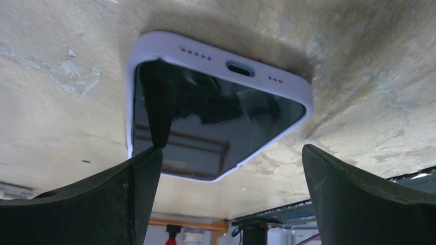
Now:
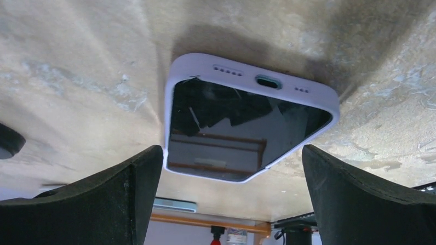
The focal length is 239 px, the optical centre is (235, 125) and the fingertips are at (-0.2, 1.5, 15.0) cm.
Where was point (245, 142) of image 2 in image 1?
[207, 142]
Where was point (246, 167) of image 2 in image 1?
[207, 168]
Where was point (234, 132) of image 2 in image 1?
[197, 130]
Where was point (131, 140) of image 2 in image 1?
[78, 130]
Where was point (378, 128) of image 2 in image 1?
[341, 126]
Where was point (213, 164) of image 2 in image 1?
[174, 164]
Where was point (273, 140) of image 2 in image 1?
[237, 141]
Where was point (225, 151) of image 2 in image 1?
[187, 151]
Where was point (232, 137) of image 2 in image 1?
[196, 136]
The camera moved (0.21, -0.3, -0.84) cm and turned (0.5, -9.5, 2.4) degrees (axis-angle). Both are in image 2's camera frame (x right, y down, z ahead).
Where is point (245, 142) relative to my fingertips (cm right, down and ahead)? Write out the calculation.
In image 1: (207, 142)
Lens distortion: small
Corrected for the turn = (207, 142) rotated by (-0.5, 9.5, -2.4) degrees = (248, 144)
Disparity in x = 248 - 245 = 3 px, too small to triangulate
Depth ≈ 14.6 cm
Right of the camera = (x - centre x) × depth / focal length = (245 - 235) × 14.6 / 239 = 0.6 cm
Down from the camera = (y - centre y) × depth / focal length = (142 - 125) × 14.6 / 239 = 1.0 cm
From the fingertips = (right, down, depth) - fingertips = (0.6, 1.0, 14.6) - (-0.2, 1.5, 15.0) = (0.8, -0.5, -0.4) cm
Between the fingers? yes
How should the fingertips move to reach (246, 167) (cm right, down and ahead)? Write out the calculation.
In image 1: (207, 168)
Lens distortion: small
Corrected for the turn = (207, 168) rotated by (-0.5, 9.5, -2.4) degrees = (249, 170)
Disparity in x = 249 - 246 = 3 px, too small to triangulate
Depth ≈ 19.1 cm
Right of the camera = (x - centre x) × depth / focal length = (246 - 235) × 19.1 / 239 = 0.9 cm
Down from the camera = (y - centre y) × depth / focal length = (167 - 125) × 19.1 / 239 = 3.4 cm
From the fingertips = (right, down, depth) - fingertips = (0.9, 3.4, 19.1) - (-0.2, 1.5, 15.0) = (1.1, 1.9, 4.1) cm
Between the fingers? no
